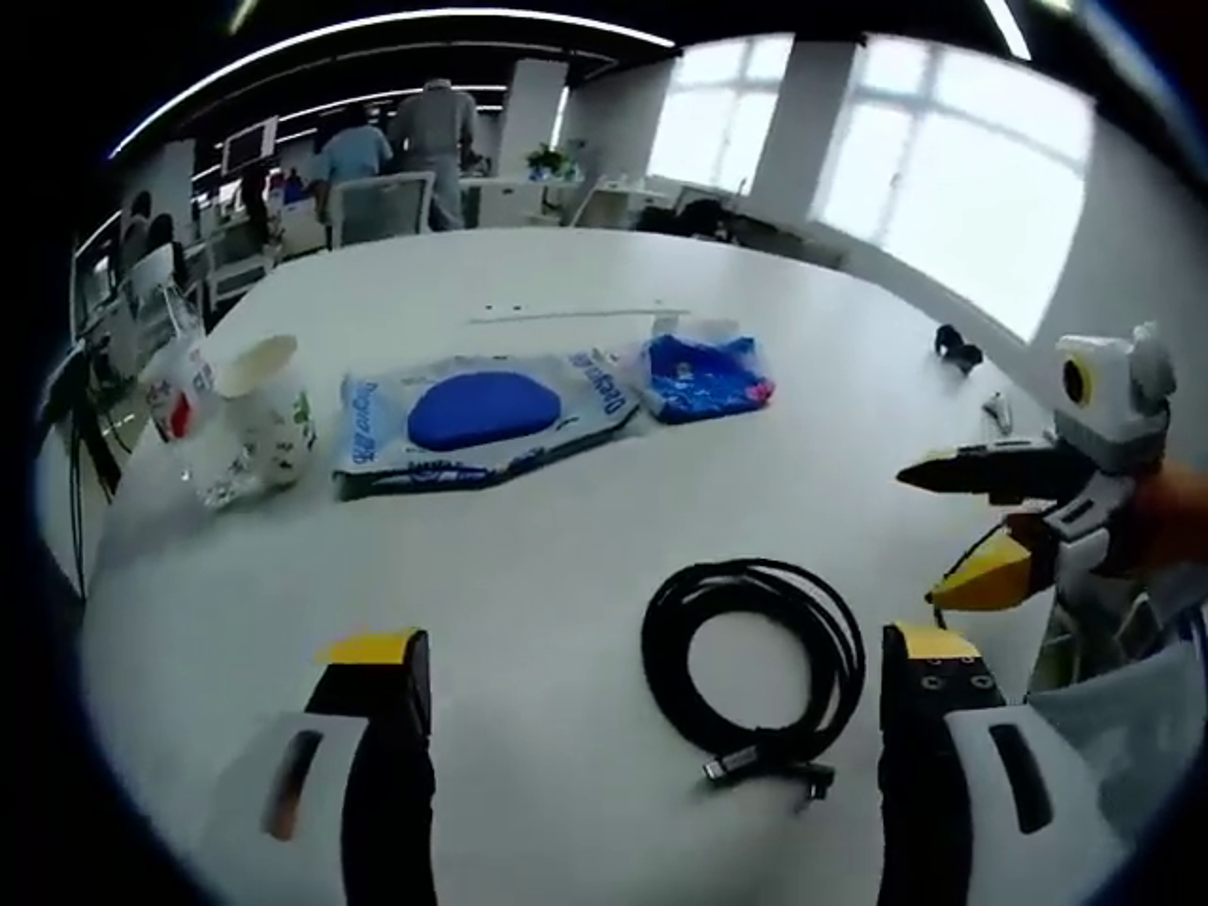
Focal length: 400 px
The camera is 0.178 m above the table.
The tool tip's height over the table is 0.058 m.
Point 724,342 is 0.035 m above the table.
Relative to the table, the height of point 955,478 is 0.076 m.
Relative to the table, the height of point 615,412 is 0.015 m.
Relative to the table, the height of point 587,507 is 0.000 m.
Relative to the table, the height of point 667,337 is 0.047 m.
